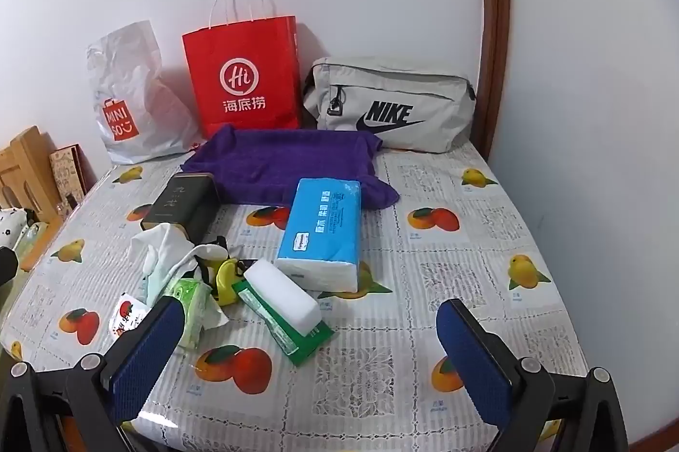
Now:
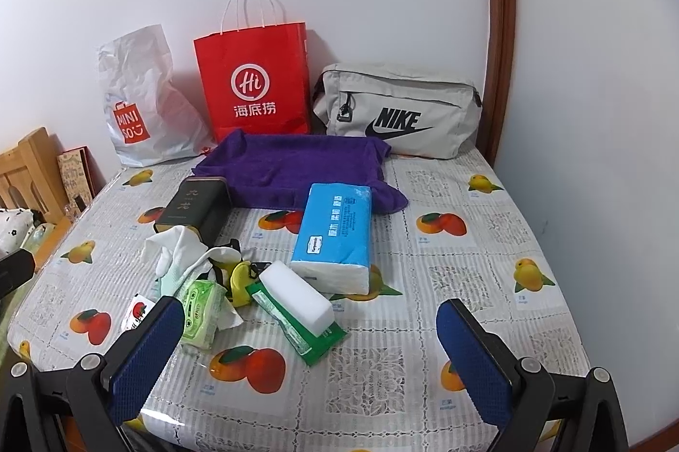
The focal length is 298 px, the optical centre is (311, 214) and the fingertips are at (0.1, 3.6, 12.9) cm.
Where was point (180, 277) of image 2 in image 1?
[166, 275]
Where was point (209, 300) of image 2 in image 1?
[193, 299]
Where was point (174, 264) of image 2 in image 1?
[160, 263]
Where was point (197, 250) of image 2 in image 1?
[183, 248]
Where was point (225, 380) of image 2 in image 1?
[211, 381]
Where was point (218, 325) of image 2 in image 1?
[203, 324]
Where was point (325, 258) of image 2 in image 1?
[312, 255]
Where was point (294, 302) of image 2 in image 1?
[280, 300]
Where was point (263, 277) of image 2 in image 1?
[248, 275]
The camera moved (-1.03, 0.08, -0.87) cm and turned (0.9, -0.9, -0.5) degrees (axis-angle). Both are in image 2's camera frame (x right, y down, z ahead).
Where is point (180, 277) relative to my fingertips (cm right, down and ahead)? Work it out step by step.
In image 1: (166, 275)
Lens distortion: too large to triangulate
Depth by eye ≈ 32.3 cm
Right of the camera ≈ -15.5 cm
Down from the camera ≈ 7.5 cm
From the fingertips = (right, down, depth) - fingertips = (-15.5, 7.5, 32.3) - (0.1, 3.6, 12.9) = (-15.6, 3.9, 19.4) cm
Is that point where the fingertips would close? no
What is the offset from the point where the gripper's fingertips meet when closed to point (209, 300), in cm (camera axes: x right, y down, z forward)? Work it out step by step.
In image 1: (193, 299)
Lens distortion: too large to triangulate
Depth by eye ≈ 28.9 cm
Right of the camera ≈ -10.7 cm
Down from the camera ≈ 9.1 cm
From the fingertips = (right, down, depth) - fingertips = (-10.7, 9.1, 28.9) - (0.1, 3.6, 12.9) = (-10.8, 5.5, 16.0) cm
Is that point where the fingertips would close? no
